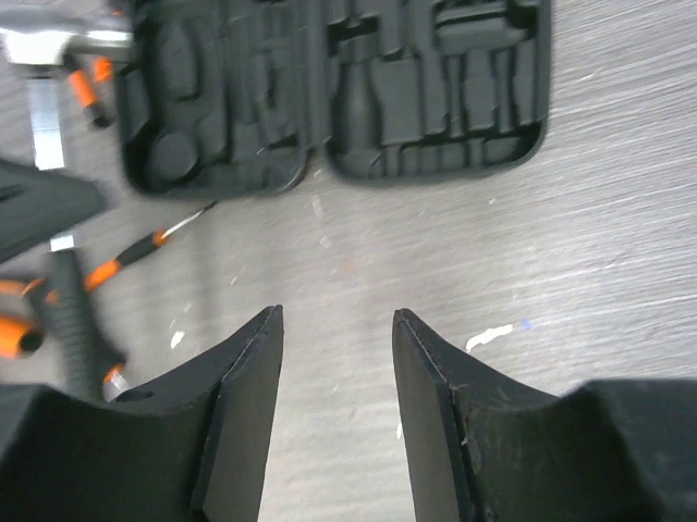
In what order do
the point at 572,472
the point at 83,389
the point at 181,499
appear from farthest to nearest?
1. the point at 83,389
2. the point at 181,499
3. the point at 572,472

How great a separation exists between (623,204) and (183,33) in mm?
327

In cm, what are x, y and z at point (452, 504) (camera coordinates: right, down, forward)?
(1.9, 4.1, 7.3)

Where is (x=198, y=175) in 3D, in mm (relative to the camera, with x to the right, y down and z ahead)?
(-109, -68, 322)

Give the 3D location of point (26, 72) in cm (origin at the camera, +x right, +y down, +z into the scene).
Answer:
(-13.8, -8.5, 18.5)

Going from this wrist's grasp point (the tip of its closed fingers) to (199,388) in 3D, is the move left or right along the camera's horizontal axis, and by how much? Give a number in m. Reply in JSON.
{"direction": "left", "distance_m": 0.024}

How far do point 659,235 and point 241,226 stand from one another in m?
0.284

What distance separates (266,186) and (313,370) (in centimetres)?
13.9

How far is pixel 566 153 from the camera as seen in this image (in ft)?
0.916

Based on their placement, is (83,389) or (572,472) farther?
(83,389)

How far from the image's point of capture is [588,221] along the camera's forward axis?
0.277m

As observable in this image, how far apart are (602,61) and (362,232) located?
0.631 feet

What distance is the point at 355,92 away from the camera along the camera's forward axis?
0.953 ft

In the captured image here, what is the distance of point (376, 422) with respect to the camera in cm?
30.5

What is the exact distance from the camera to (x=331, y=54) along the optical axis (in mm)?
292

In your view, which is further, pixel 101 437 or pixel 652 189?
pixel 652 189

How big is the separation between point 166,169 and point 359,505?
0.285m

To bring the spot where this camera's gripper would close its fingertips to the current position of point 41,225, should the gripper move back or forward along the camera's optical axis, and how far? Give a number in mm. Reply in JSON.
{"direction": "forward", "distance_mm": 34}

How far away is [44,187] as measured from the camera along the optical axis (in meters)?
0.183

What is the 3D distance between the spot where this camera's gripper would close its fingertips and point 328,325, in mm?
165

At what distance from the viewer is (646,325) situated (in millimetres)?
270

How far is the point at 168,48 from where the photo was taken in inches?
12.31

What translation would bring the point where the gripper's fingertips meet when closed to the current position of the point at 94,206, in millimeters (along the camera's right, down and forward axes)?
(-113, -46, 48)

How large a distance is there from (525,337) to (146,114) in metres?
0.313

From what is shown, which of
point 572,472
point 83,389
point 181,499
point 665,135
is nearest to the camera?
point 572,472

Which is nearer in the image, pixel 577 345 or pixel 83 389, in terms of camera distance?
pixel 83 389

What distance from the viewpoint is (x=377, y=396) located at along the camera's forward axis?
30.5 centimetres
